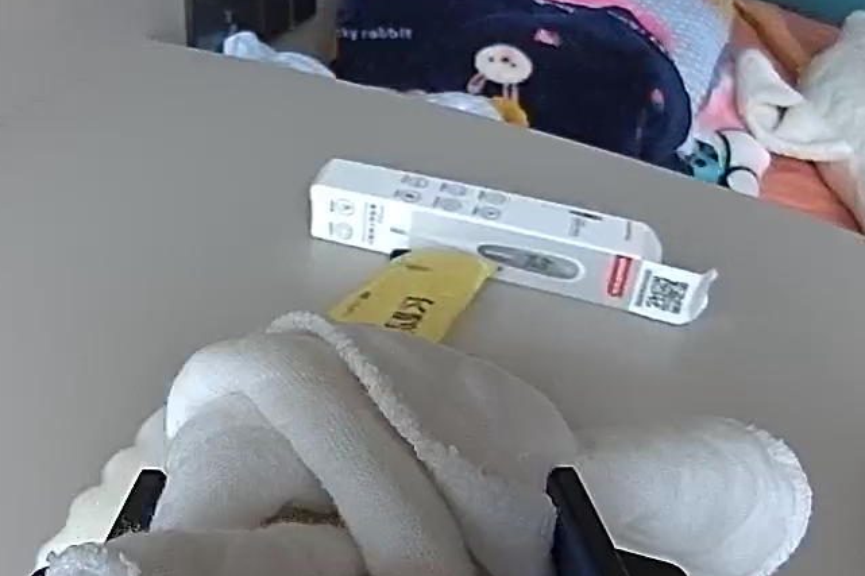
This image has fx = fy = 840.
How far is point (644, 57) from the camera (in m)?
0.611
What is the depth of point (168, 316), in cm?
32.0
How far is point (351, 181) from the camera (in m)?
0.351
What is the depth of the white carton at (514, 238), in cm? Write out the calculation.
Actual size ~ 17.1 cm
Edge pixels: (310, 189), (712, 286)
Size in the image = sqrt((712 - 310)**2 + (286 - 189)**2) = 414 px
Depth = focal length * actual size / size in the image = 840 * 17.1 / 414 = 34.7 cm
